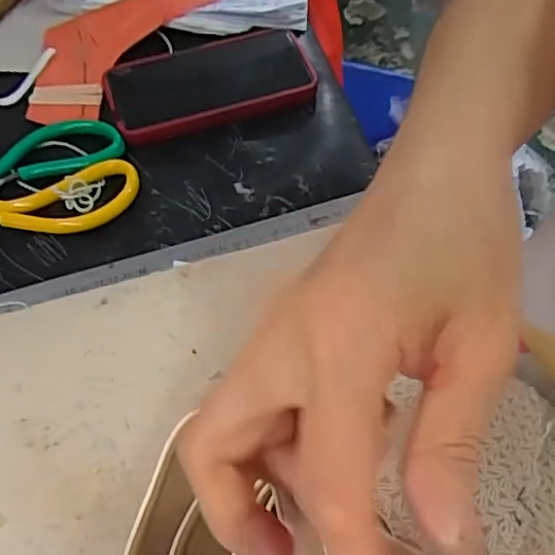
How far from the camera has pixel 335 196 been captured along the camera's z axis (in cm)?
45.1

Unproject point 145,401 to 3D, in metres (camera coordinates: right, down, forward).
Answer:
(-0.078, 0.076, 0.341)

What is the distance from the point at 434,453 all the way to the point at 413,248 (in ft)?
0.174

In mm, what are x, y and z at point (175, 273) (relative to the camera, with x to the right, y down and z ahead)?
(-66, 1, 390)

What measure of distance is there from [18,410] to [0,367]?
0.032 m

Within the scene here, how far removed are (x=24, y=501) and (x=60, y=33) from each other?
1.355 ft

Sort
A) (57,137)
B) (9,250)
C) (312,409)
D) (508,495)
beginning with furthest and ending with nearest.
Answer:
1. (57,137)
2. (9,250)
3. (508,495)
4. (312,409)

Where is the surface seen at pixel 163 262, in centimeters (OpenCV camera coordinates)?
(-8.0, -0.7, 42.3)

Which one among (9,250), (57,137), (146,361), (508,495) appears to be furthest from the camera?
(57,137)

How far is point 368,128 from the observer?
4.677 feet

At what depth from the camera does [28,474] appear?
318 millimetres

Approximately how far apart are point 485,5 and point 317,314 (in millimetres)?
168

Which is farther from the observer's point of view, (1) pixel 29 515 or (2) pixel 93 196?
(2) pixel 93 196

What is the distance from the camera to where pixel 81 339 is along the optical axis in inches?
14.32

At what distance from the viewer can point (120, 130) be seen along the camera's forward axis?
48.5 centimetres

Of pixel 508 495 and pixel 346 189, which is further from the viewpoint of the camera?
pixel 346 189

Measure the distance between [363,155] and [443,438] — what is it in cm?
36.3

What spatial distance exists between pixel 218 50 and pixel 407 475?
47.2 cm

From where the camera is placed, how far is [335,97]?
0.526m

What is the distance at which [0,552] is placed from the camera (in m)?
0.295

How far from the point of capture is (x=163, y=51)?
0.534 m

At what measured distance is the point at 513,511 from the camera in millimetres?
206
